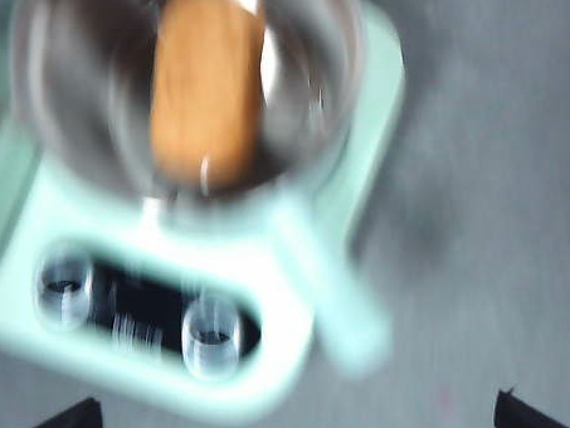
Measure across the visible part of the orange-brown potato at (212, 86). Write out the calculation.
Physical size ≈ 5.0 cm
Endpoints: (152, 83), (262, 90)
Size in the image = √((262 − 152)² + (90 − 83)²) = 110 px
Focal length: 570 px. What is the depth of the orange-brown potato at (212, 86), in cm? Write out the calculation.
Depth = focal length × physical size / size in the image = 570 × 5.0 / 110 = 25.9 cm
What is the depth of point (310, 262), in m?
0.261
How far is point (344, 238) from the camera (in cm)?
32.5
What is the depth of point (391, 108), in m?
0.330
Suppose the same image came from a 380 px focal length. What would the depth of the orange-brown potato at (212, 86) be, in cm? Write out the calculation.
Depth = focal length × physical size / size in the image = 380 × 5.0 / 110 = 17.3 cm
